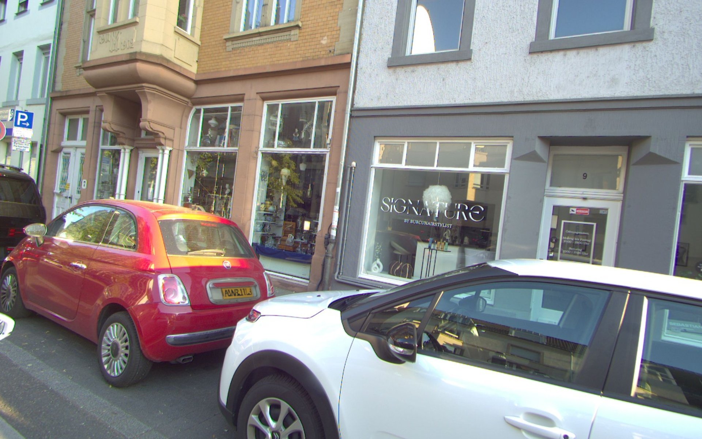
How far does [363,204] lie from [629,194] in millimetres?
4008

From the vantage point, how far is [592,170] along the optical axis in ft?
18.2

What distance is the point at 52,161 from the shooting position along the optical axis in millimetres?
12390

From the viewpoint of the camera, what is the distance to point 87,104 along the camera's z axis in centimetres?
1142

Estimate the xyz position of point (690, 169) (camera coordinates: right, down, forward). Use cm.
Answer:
(434, -74, 463)

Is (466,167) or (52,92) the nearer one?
(466,167)

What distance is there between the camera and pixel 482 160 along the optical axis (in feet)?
19.2

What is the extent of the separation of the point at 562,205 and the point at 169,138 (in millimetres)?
8639

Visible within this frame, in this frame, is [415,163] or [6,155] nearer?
[415,163]

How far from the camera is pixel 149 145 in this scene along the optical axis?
9.57 m

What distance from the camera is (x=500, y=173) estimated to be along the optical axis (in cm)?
567

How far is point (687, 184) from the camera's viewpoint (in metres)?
4.61

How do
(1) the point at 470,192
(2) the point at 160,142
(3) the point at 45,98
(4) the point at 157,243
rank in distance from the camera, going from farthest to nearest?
(3) the point at 45,98, (1) the point at 470,192, (2) the point at 160,142, (4) the point at 157,243

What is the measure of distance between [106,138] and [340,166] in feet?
28.9

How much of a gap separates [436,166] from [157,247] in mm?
4535

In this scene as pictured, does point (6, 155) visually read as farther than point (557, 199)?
Yes

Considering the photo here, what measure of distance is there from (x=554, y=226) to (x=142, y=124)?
8.92 metres

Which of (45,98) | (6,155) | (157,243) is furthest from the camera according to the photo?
(6,155)

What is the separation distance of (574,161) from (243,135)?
6.53m

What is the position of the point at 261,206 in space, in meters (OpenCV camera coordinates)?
(-2.10, -0.51, 8.30)

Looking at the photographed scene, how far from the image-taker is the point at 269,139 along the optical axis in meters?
8.30

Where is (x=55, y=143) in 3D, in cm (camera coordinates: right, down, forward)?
(-1020, -281, 1236)

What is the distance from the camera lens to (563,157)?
5.78 metres
